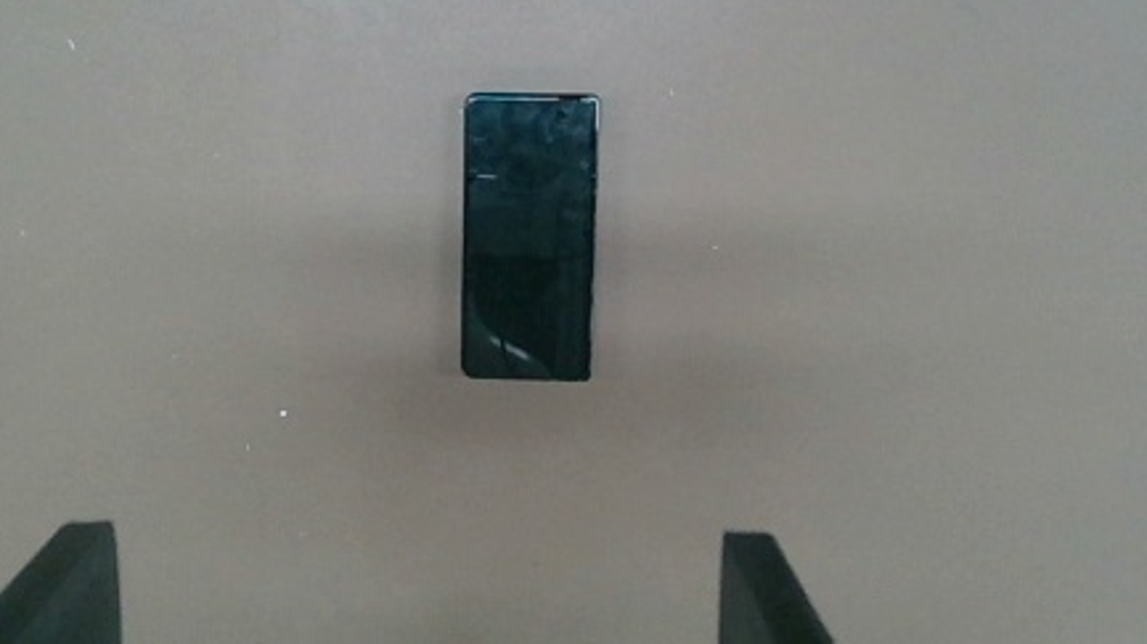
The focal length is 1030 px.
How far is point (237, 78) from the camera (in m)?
0.554
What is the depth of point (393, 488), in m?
0.584
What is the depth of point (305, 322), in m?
0.572
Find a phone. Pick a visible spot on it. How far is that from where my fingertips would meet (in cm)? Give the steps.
Where the fingertips would meet: at (429, 555), depth ≈ 16.4 cm
Phone: at (528, 223), depth ≈ 55.5 cm
Forward = object depth - fingertip depth = 55.5 - 16.4 = 39.1 cm
Right of the fingertips ≈ 2.8 cm
Down from the fingertips ≈ -3.7 cm
Total distance = √(forward² + right² + down²) = √(39.1² + 2.8² + (-3.7)²) = 39.4 cm
